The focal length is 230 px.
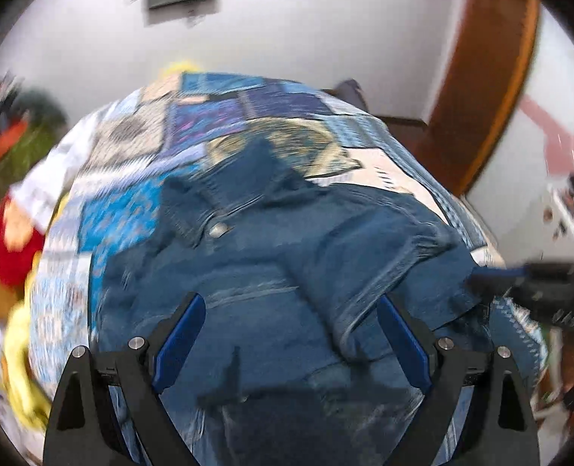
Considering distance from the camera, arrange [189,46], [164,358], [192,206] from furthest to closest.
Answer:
[189,46] > [192,206] > [164,358]

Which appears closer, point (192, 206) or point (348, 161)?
point (192, 206)

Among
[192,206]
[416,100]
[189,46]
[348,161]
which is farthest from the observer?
[416,100]

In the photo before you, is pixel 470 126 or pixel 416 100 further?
pixel 416 100

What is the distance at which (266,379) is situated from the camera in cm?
17.6

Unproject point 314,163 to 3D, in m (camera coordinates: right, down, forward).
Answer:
(0.045, -0.113, 0.361)

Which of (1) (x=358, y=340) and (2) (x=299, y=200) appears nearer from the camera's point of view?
(1) (x=358, y=340)

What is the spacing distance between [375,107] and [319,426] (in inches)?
81.53

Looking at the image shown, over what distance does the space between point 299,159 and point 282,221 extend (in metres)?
0.12

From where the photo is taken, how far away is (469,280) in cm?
14.3

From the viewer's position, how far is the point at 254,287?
0.781 ft

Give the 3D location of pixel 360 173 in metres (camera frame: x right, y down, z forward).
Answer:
(0.118, -0.095, 0.352)

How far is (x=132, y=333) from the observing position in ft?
0.70

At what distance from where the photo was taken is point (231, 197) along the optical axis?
30.8cm

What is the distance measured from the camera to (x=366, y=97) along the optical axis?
60.66 inches

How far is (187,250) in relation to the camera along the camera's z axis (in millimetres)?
296

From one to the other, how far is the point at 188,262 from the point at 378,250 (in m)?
0.23

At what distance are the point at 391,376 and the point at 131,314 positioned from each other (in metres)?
0.29

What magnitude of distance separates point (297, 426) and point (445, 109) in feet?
7.69

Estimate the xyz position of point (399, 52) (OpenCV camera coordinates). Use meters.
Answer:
(0.871, -1.414, 1.229)

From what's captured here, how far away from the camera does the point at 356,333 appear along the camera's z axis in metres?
0.19

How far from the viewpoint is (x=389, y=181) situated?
1.123 ft

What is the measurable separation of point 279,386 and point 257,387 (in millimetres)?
20
